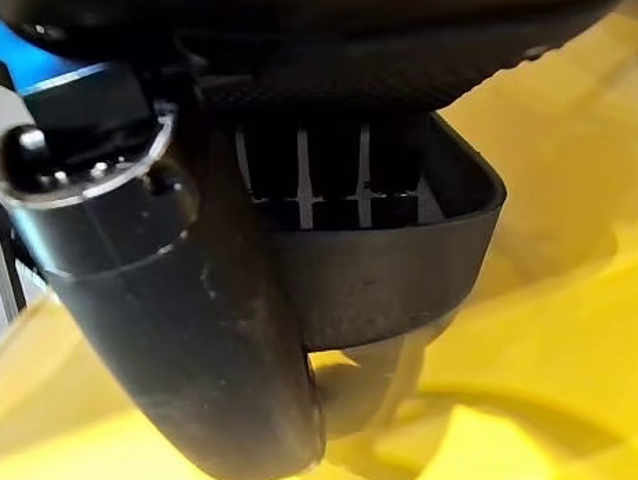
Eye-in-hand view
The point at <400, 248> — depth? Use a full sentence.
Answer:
The picture puts the point at <400, 248> at a depth of 0.085 metres.
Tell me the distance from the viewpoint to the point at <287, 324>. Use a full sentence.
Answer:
The picture puts the point at <287, 324> at a depth of 0.067 metres.
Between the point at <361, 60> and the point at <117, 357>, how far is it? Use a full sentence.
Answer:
The straight-line distance between the point at <117, 357> and the point at <361, 60> is 0.052 metres.
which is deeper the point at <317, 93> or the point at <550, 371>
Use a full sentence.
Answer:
Measured from the camera, the farther of the point at <317, 93> and the point at <550, 371> is the point at <550, 371>.
